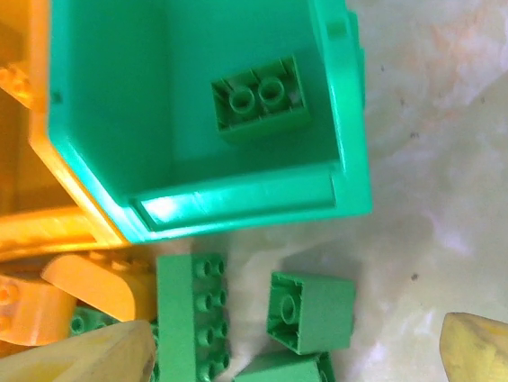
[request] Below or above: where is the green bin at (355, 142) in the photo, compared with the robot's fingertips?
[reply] above
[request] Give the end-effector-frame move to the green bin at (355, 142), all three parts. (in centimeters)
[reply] right 2.3 centimeters, then up 3.5 centimeters, then forward 5.8 centimeters
